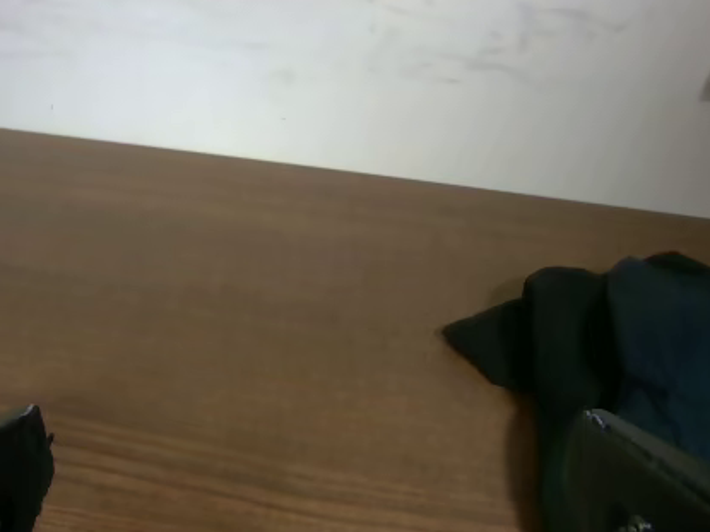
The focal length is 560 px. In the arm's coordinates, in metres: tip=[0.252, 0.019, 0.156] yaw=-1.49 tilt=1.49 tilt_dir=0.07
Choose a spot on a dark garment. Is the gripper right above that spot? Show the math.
Dark garment: at (698, 351)
Going straight down, the gripper lands: below the picture
Error right in the picture ≈ 0.225 m
Error up in the picture ≈ 0.168 m
Picture right, in the arm's axes = (cos(yaw), sin(yaw)) = (cos(-1.49), sin(-1.49)) = (0.081, -0.997)
Picture up, in the arm's axes = (-sin(yaw), cos(yaw)) = (0.997, 0.081)
Move = error right × picture right + error up × picture up = 0.225 × (0.081, -0.997) + 0.168 × (0.997, 0.081) = (0.186, -0.211) m
Target = tip + move = (0.252, 0.019) + (0.186, -0.211) = (0.438, -0.192) m
Length of the move = √(0.186² + (-0.211)²) = 0.281 m
Lined up (within 0.02 m)? 0.281 ≥ 0.02, so no
